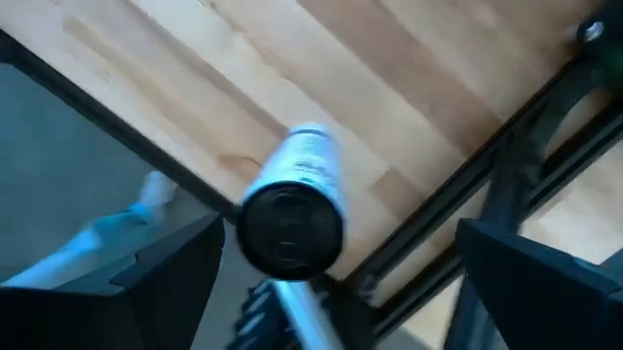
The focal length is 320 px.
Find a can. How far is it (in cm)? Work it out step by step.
Position in the image: (293, 213)
Opposite edges: (242, 201), (343, 201)
Size in pixels = 343 − 242 = 101 px
Real size ≈ 4.8 cm
Depth = focal length × real size / size in pixels = 320 × 4.8 / 101 = 15.2 cm
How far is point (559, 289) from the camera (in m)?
0.07
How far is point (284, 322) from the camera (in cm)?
35.1
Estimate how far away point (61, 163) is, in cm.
130.8
